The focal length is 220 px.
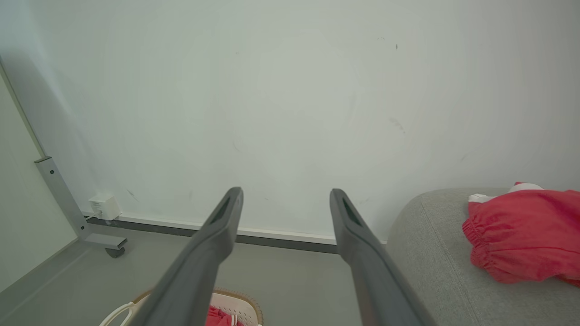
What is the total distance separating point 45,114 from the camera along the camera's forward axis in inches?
28.24

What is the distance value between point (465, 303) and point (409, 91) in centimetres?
40.3

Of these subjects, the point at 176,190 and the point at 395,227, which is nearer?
the point at 395,227

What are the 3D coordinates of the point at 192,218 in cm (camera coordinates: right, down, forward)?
(-34.2, 19.8, 78.2)

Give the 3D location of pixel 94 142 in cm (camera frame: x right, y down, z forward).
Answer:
(-65.5, -7.0, 72.5)

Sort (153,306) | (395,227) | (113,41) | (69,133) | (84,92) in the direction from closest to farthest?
(153,306), (395,227), (113,41), (84,92), (69,133)

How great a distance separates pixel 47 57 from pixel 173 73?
445 millimetres

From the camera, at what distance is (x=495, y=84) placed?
440 millimetres

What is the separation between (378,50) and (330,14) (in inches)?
4.96

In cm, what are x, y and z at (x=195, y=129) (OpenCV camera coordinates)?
(-26.6, -9.6, 62.7)

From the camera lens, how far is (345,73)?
1.609 ft

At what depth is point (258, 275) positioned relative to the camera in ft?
2.125

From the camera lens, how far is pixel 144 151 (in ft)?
2.286

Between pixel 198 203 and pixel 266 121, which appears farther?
pixel 198 203

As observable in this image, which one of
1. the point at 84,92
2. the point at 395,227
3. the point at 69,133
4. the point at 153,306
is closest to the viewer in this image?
the point at 153,306

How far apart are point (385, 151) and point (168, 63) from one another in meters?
0.596

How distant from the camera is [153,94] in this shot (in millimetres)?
606

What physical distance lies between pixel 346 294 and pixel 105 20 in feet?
3.132

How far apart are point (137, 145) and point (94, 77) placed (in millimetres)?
227

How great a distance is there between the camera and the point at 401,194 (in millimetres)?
587

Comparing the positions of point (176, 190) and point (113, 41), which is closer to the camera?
point (113, 41)

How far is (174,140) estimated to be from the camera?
65.6 centimetres

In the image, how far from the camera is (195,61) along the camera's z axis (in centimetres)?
54.4
